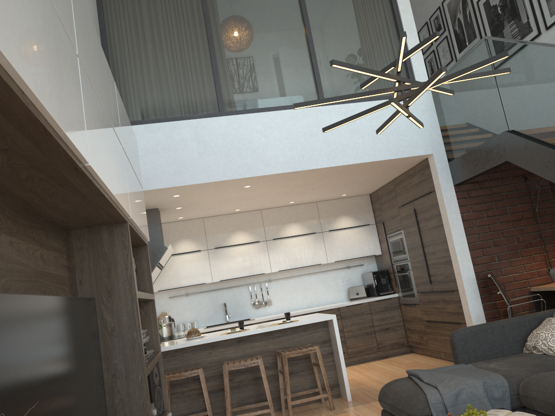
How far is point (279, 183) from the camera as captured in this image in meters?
5.60

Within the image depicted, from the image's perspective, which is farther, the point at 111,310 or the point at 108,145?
the point at 111,310

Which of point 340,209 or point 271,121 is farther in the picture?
point 340,209

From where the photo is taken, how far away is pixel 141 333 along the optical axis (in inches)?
94.6

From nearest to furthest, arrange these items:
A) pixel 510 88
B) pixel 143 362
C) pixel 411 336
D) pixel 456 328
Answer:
pixel 143 362 → pixel 510 88 → pixel 456 328 → pixel 411 336

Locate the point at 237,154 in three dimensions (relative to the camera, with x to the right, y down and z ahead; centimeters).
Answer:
(-43, -57, 508)

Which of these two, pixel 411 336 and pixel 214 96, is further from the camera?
pixel 411 336

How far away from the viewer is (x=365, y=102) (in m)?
5.44

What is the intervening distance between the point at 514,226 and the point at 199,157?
3.60 m

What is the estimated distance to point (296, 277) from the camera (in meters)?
7.36

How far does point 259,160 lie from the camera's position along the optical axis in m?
5.11

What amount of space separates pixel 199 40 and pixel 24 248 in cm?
403

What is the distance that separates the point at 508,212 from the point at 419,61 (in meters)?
2.02

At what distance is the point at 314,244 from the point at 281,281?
78 centimetres

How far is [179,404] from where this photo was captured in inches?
186

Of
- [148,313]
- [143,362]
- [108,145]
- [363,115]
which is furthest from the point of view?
[148,313]

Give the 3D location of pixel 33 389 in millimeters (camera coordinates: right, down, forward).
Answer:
(-675, 502, 1328)

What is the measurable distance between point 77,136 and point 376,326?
6054 millimetres

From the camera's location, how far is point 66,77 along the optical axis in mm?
1384

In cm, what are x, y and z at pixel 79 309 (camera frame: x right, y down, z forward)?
(-81, 42, 197)

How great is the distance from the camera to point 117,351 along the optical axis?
7.78 feet

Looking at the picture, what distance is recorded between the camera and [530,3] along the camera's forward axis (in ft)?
18.0

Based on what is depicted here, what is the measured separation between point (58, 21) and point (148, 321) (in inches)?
94.5
